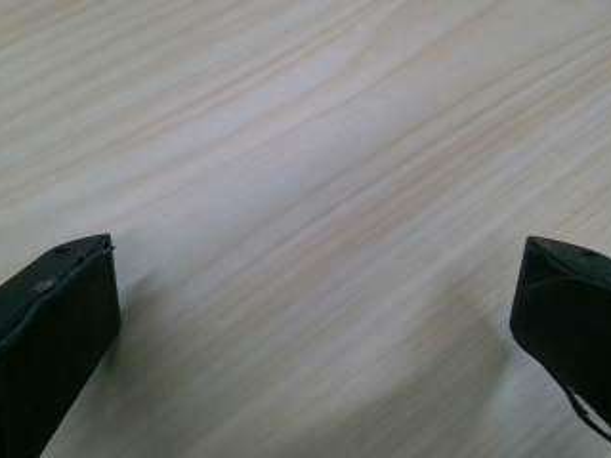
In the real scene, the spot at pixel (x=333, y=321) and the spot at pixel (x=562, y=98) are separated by 10.0 centimeters, point to point.
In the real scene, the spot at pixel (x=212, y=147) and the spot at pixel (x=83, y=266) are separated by 5.5 centimeters, point to point.
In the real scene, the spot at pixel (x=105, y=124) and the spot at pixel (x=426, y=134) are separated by 9.1 centimeters, point to point.
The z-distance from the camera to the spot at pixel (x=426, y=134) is 12.2 centimeters.
